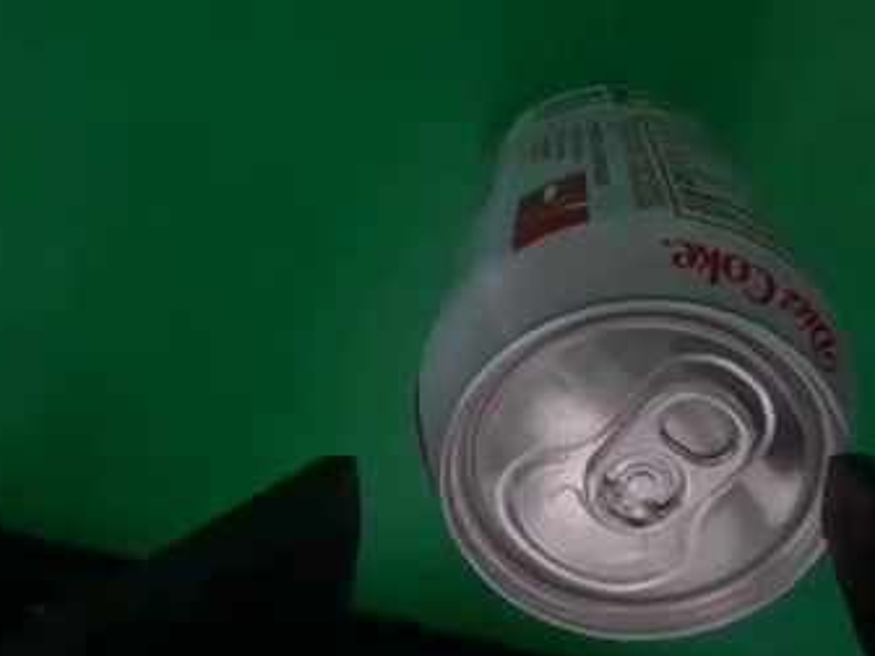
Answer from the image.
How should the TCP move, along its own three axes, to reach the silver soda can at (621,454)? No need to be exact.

6 millimetres to the right, 1 millimetre up, 9 millimetres forward

